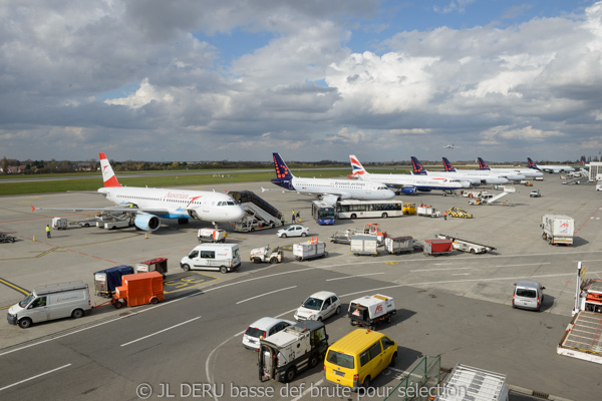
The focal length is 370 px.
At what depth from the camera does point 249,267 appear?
118 ft

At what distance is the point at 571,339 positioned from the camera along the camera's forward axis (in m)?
19.7

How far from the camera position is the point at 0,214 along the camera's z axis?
232 feet

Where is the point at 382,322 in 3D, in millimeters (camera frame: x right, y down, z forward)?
(5021, 7485, 22672)

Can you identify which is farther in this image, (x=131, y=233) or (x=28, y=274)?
(x=131, y=233)

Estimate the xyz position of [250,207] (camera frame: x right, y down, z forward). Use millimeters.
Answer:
(-7324, 943, 53375)

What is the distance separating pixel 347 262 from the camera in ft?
123

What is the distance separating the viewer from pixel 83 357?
61.7ft

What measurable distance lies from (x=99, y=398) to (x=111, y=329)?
297 inches

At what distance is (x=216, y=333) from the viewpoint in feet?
70.6

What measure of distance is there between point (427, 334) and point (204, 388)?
12720 millimetres

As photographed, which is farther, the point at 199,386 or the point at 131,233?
the point at 131,233

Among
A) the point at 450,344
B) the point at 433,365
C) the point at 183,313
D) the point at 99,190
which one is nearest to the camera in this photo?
the point at 433,365

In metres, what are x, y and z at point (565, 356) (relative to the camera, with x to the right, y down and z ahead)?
(13.57, 8.01, 18.95)

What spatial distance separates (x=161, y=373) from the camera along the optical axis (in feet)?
56.9

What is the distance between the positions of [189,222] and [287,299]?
38906 millimetres

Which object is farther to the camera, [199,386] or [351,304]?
[351,304]

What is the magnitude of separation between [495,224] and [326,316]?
152 ft

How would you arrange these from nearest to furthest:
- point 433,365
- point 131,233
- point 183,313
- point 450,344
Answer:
point 433,365
point 450,344
point 183,313
point 131,233

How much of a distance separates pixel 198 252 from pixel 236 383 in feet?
62.8

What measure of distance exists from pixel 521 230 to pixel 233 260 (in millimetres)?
43292

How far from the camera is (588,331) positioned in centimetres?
2048

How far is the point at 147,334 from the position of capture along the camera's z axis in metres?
21.5
